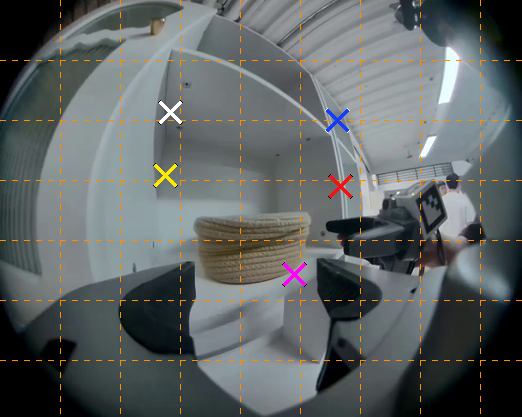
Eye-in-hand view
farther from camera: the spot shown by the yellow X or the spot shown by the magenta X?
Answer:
The spot shown by the yellow X
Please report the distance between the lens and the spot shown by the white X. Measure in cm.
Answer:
17.7 cm
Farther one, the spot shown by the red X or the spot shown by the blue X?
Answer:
The spot shown by the blue X
